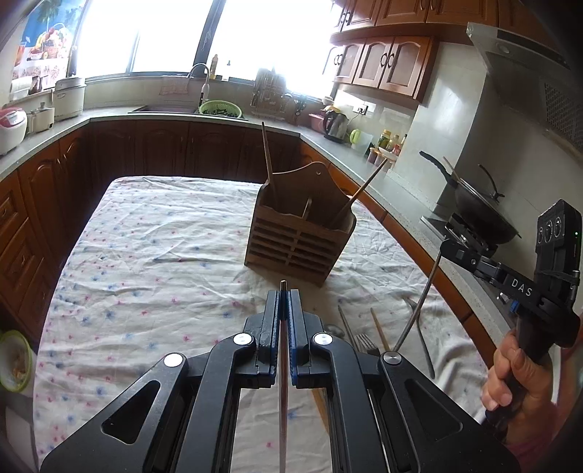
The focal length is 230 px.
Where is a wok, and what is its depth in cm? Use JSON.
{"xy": [470, 209], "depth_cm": 55.3}
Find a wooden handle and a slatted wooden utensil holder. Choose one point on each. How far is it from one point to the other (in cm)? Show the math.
Wooden handle: at (349, 204), depth ≈ 35.1 cm
Slatted wooden utensil holder: at (292, 235), depth ≈ 33.1 cm
Gap in the image plane ≈ 10.7 cm
Depth gap = 35.1 - 33.1 = 2.0 cm
Distance = √(gap in the image plane² + depth gap²) = √(10.7² + 2.0²) = 10.9 cm
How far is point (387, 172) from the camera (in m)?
1.077
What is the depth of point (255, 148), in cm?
136.4
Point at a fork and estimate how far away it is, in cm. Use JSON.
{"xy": [365, 342], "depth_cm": 30.5}
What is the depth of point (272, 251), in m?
0.355
